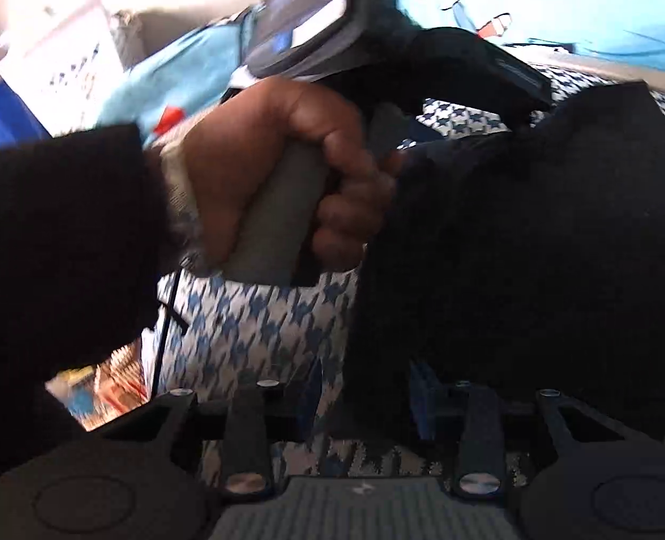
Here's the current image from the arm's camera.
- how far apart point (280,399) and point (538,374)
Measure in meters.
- 0.097 meters.
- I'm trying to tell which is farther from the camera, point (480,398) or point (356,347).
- Point (356,347).
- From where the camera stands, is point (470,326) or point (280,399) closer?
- Point (280,399).
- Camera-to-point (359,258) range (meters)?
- 0.181 meters.
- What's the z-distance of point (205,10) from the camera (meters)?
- 0.829 meters.
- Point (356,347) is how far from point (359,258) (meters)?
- 0.041 meters.
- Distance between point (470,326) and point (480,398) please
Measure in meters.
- 0.078 meters.
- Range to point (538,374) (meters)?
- 0.130 meters.
